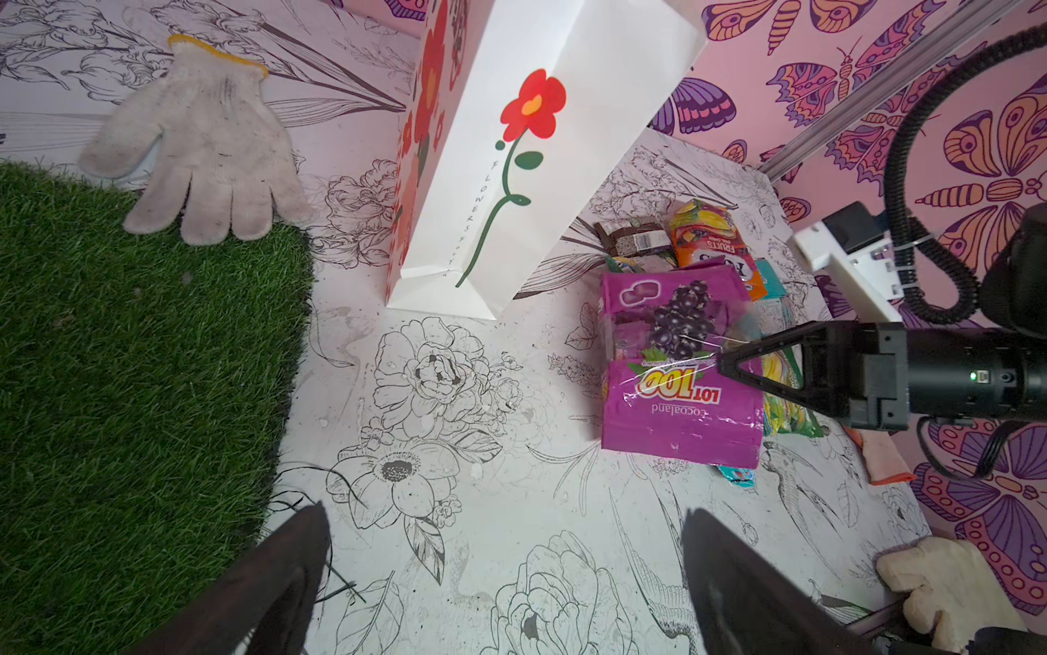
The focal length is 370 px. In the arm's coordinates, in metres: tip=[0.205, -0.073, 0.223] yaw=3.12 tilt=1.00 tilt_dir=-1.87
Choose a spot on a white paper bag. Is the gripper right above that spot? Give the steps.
White paper bag: pixel (543, 80)
Going straight down, the gripper lands at: (382, 528)
Gap right in the image ≈ 0.024 m
Gap up in the image ≈ 0.189 m
Image right, in the arm's axes = (cos(yaw), sin(yaw)) = (cos(3.12), sin(3.12)) = (-1.000, 0.022)
Image up, in the arm's axes = (-sin(yaw), cos(yaw)) = (-0.022, -1.000)
Move = gap right × image right + gap up × image up = 0.024 × (-1.000, 0.022) + 0.189 × (-0.022, -1.000) = (-0.028, -0.188) m
Goal = tip + move = (0.205, -0.073) + (-0.028, -0.188) = (0.177, -0.261) m
Length of the move = √((-0.028)² + (-0.188)²) = 0.190 m
Lined up (within 0.02 m)? 0.190 ≥ 0.02, so no
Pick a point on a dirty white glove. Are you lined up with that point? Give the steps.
Dirty white glove: pixel (223, 160)
Going straight down, the gripper lands at: (382, 528)
Gap right in the image ≈ -0.173 m
Gap up in the image ≈ 0.267 m
Image right, in the arm's axes = (cos(yaw), sin(yaw)) = (cos(3.12), sin(3.12)) = (-1.000, 0.022)
Image up, in the arm's axes = (-sin(yaw), cos(yaw)) = (-0.022, -1.000)
Move = gap right × image right + gap up × image up = -0.173 × (-1.000, 0.022) + 0.267 × (-0.022, -1.000) = (0.167, -0.271) m
Goal = tip + move = (0.205, -0.073) + (0.167, -0.271) = (0.372, -0.344) m
Length of the move = √(0.167² + (-0.271)²) = 0.318 m
Lined up (within 0.02 m)? 0.318 ≥ 0.02, so no
